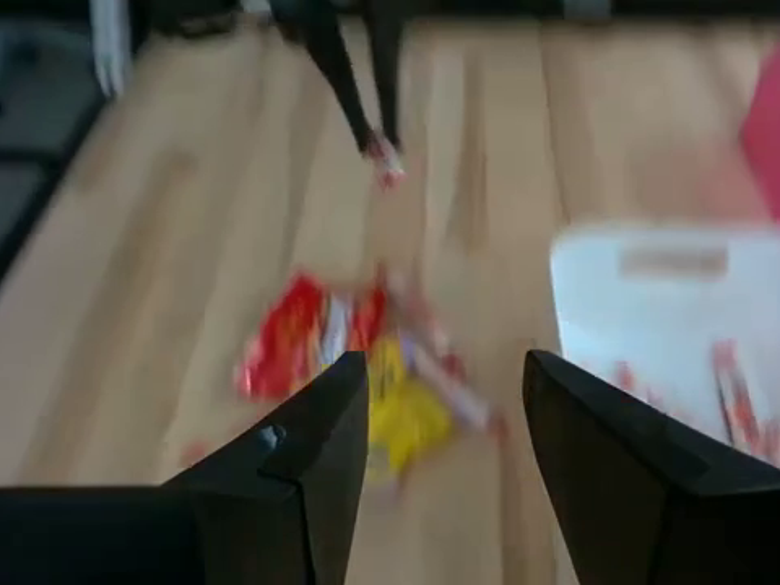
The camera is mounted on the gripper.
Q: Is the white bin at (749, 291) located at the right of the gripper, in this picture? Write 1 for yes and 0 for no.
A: 1
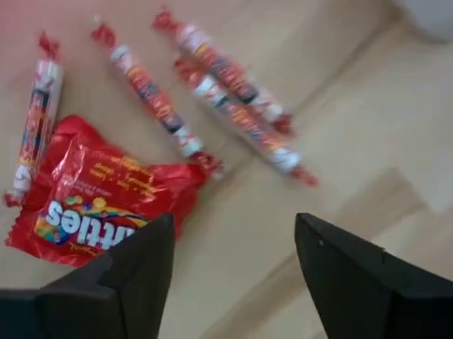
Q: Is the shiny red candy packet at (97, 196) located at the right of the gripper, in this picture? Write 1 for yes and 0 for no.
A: 0
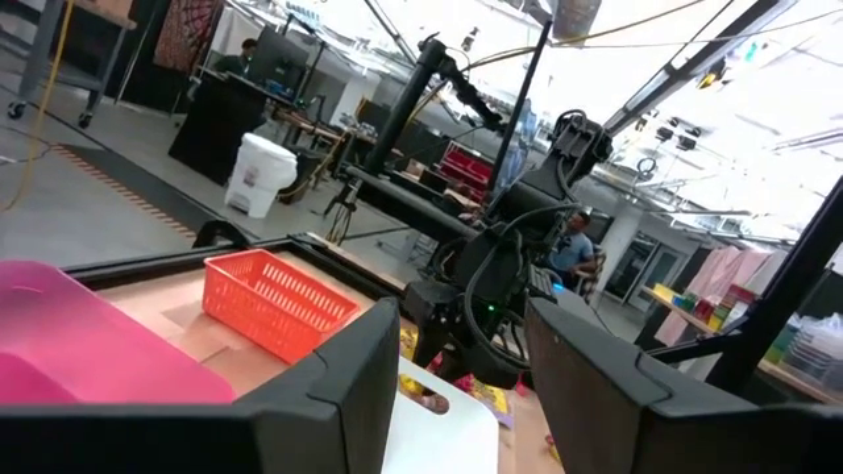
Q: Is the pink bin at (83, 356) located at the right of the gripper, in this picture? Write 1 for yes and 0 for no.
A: 0
